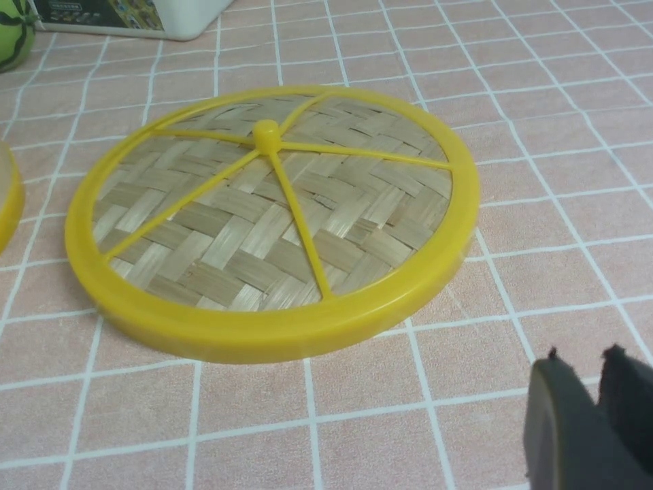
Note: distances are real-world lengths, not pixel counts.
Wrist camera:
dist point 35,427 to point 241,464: 91mm.
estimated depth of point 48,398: 271mm.
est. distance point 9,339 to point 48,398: 47mm.
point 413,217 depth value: 303mm.
